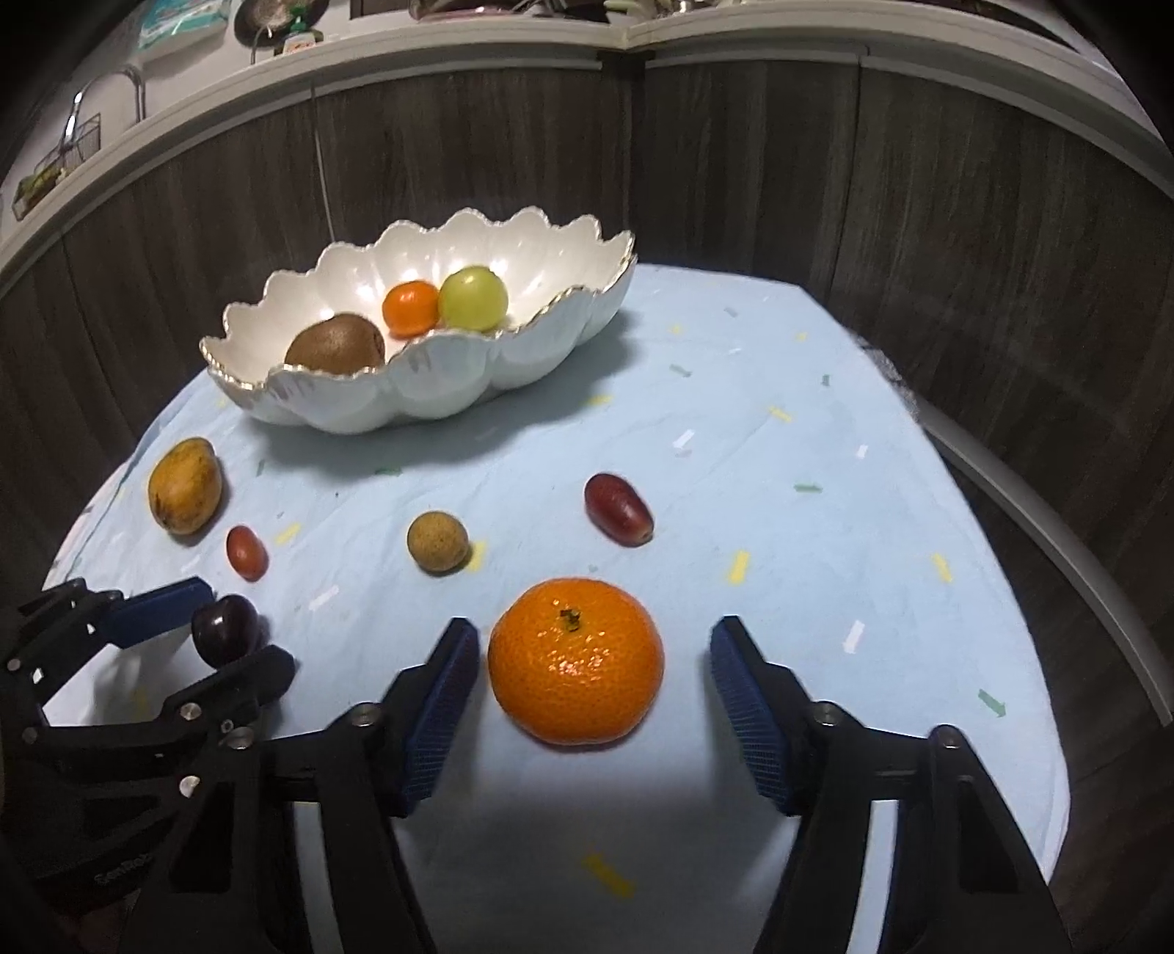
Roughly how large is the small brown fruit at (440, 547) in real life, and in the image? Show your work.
Real span ≈ 2.2 cm
Opposite edges: (423, 513), (451, 569)
Span in pixels = √((451 − 423)² + (569 − 513)²) = 63 px
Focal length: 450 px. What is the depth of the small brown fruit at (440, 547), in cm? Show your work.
Distance = focal length × real span / span in pixels = 450 × 2.2 / 63 = 15.7 cm
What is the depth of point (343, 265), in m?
0.303
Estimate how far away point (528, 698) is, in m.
0.100
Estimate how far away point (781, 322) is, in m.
0.312
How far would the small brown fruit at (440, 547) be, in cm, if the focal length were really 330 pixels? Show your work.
Distance = focal length × real span / span in pixels = 330 × 2.2 / 63 = 11.5 cm
